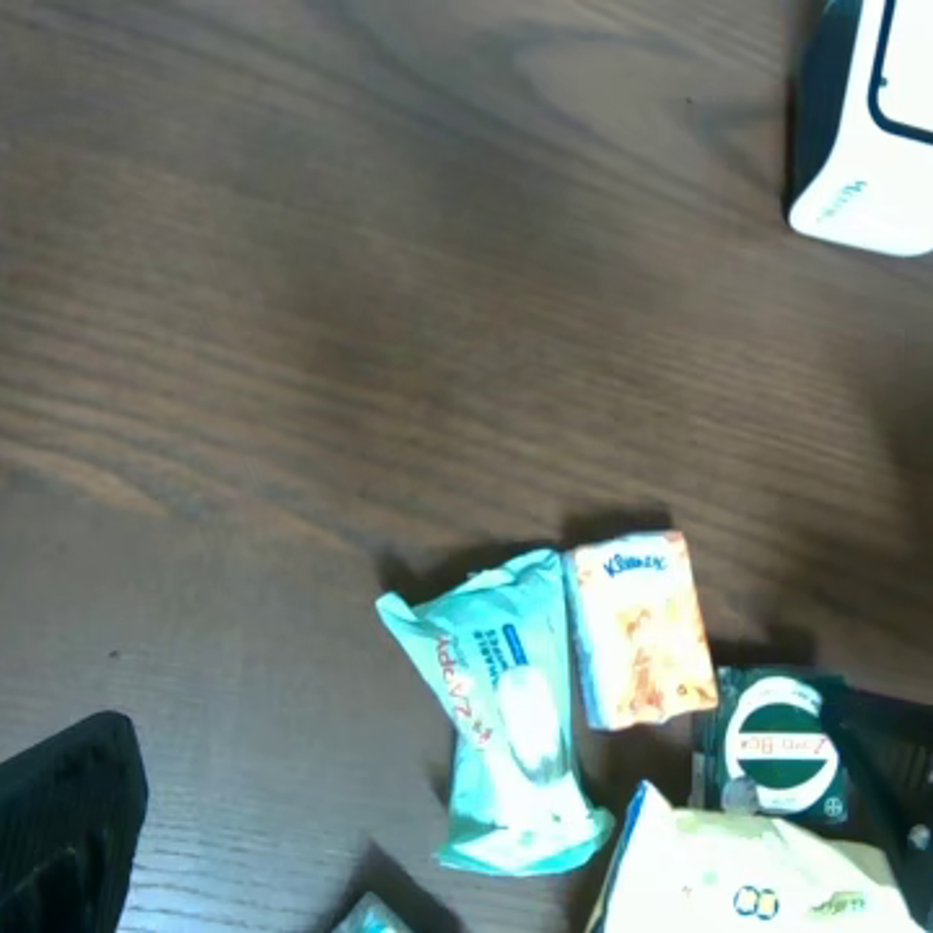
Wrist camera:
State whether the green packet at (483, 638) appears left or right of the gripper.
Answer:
Left.
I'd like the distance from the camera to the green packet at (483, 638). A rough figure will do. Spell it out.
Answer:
Thirty-two centimetres.
